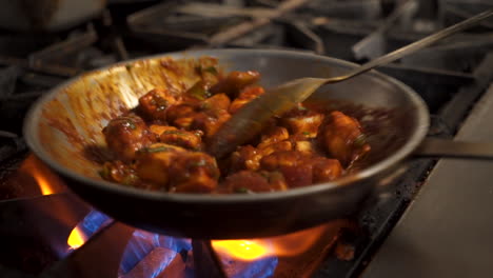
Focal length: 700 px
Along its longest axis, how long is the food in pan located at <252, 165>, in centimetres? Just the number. 20.2
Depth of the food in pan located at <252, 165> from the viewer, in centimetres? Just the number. 51.1
